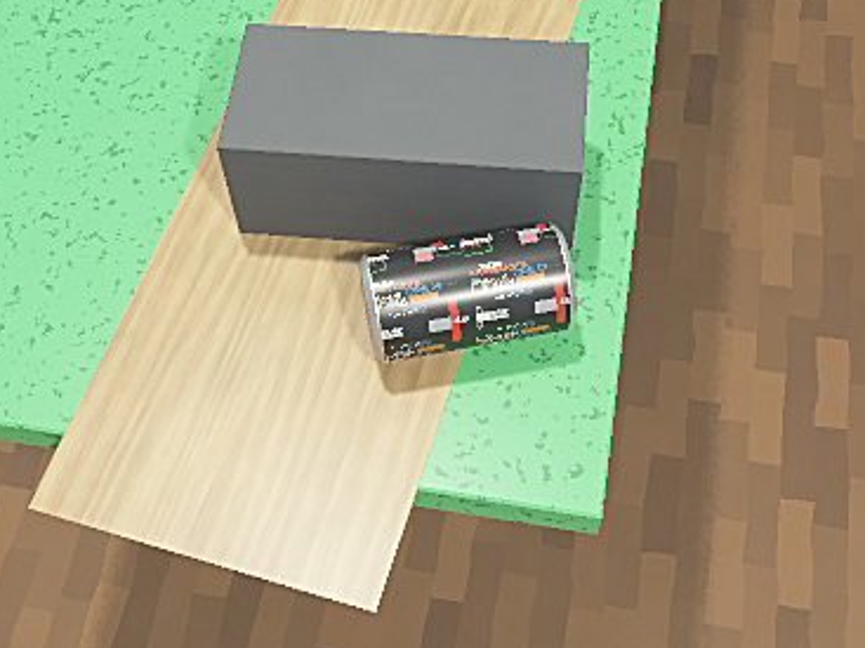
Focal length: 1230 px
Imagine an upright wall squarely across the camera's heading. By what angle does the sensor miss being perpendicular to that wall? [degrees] 31°.
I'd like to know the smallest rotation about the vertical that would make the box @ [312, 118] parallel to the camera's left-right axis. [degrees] 6°.
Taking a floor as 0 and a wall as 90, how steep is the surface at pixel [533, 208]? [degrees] 90°.
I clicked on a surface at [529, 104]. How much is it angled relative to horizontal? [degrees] 0°.
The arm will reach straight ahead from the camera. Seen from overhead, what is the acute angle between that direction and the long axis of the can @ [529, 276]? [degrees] 80°.
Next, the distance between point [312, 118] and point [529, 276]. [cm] 16 centimeters.
